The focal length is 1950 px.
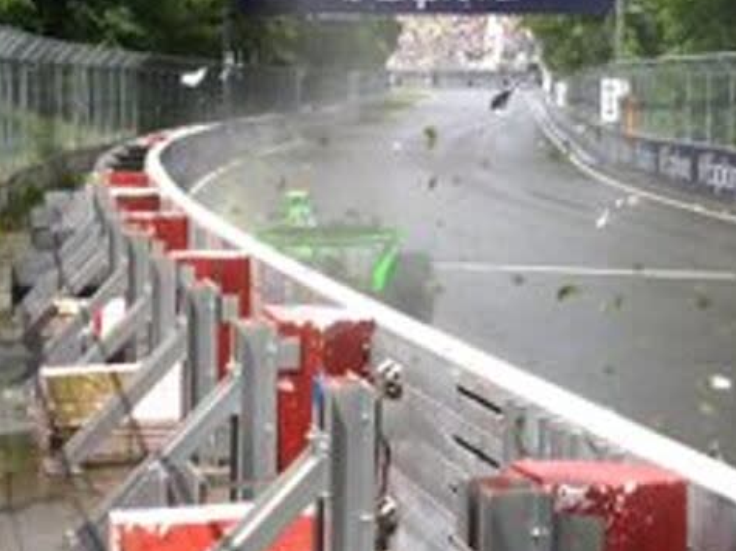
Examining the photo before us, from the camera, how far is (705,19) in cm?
5750

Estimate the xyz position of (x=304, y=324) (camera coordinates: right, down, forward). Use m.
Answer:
(-0.26, 0.20, 8.12)

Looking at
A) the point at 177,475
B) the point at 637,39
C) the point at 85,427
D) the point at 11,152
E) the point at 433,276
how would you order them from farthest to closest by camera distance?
the point at 637,39
the point at 11,152
the point at 433,276
the point at 85,427
the point at 177,475

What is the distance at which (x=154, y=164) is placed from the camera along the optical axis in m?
24.1

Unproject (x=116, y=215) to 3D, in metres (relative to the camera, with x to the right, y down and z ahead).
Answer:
(-1.76, -0.42, 13.67)

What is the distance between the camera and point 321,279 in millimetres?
9686

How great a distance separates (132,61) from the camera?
157 ft

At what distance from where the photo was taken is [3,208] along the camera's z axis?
27.7m

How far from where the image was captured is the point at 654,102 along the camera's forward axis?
1759 inches

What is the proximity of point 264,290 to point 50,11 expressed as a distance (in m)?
46.4

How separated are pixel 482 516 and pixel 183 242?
884 centimetres

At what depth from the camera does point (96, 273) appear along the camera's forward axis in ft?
47.1

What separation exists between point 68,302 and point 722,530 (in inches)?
380

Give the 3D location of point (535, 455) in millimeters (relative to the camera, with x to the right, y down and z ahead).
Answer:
(505, 545, 5895)

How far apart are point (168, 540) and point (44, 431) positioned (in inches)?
131

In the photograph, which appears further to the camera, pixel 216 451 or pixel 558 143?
pixel 558 143

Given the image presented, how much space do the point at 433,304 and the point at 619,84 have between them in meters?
33.0

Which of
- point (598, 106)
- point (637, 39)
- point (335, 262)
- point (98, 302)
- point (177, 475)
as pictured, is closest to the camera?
point (177, 475)

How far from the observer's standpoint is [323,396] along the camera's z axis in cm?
676

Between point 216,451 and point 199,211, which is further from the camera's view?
point 199,211

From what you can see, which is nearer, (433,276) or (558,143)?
(433,276)

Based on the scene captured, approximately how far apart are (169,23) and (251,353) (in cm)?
5446

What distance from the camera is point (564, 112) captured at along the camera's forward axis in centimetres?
7168
